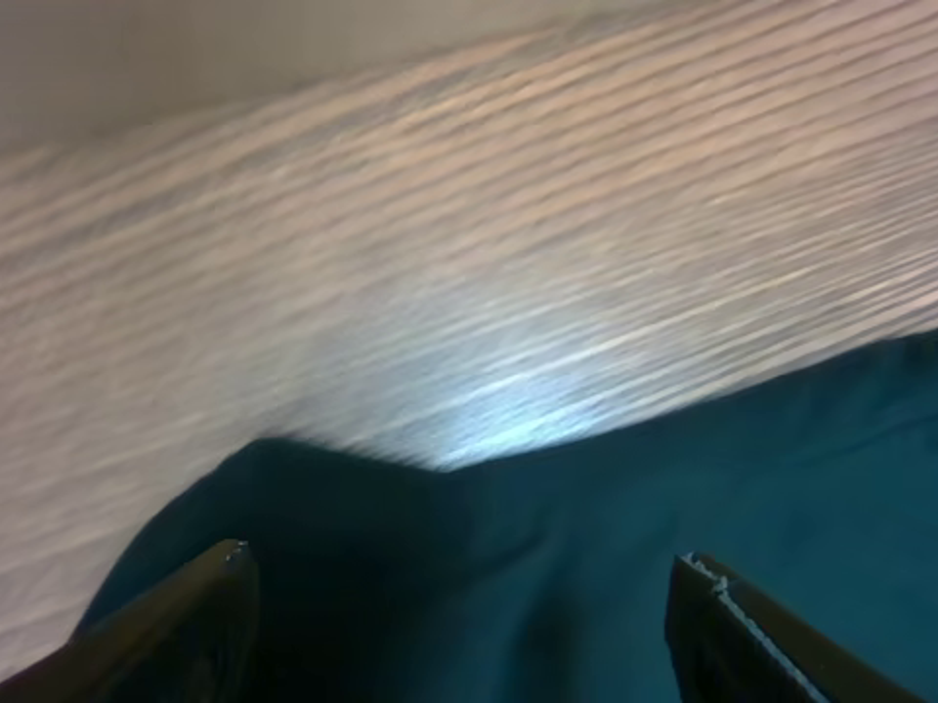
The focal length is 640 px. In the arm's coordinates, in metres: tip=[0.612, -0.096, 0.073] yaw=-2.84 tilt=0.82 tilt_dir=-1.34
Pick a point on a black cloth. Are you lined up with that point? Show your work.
Black cloth: pixel (876, 479)
Going straight down, the gripper lands at: (440, 582)
Offset right in the picture ≈ 0.123 m
Offset up in the picture ≈ 0.029 m
Picture right, in the arm's axes = (cos(yaw), sin(yaw)) = (cos(-2.84), sin(-2.84)) = (-0.955, -0.297)
Picture up, in the arm's axes = (-sin(yaw), cos(yaw)) = (0.297, -0.955)
Move = offset right · picture right + offset up · picture up = 0.123 · (-0.955, -0.297) + 0.029 · (0.297, -0.955) = (-0.109, -0.064) m
New position = tip + move = (0.612, -0.096) + (-0.109, -0.064) = (0.503, -0.160) m
Distance to move = √((-0.109)² + (-0.064)²) = 0.126 m
Lined up (within 0.02 m)? 0.126 ≥ 0.02, so no
